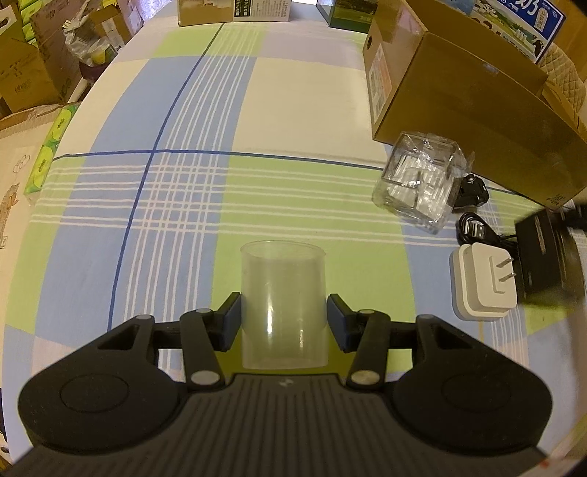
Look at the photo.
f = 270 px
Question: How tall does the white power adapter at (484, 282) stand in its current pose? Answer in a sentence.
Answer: It's 0.036 m tall.

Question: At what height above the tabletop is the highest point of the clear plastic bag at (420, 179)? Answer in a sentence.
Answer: Its top is 0.047 m up.

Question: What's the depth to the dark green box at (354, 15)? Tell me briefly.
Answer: Somewhere near 0.344 m.

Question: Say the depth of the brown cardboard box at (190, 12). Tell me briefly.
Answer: Depth: 0.301 m.

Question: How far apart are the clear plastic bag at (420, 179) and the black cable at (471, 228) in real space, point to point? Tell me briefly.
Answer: Close to 0.064 m.

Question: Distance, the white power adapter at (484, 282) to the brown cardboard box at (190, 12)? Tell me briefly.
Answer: ~0.504 m

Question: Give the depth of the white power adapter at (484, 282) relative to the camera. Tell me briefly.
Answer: Maybe 0.170 m.

